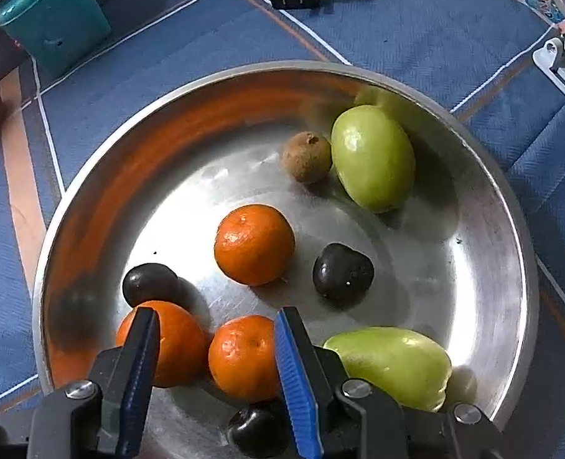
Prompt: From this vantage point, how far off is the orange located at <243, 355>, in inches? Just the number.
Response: 5.6

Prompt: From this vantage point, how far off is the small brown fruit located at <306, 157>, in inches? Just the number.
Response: 7.3

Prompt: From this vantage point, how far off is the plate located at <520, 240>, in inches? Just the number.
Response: 5.6

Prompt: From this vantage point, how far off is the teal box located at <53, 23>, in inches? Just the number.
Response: 9.3

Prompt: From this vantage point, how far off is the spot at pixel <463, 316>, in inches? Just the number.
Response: 6.4

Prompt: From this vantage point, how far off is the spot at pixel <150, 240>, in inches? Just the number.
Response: 7.9

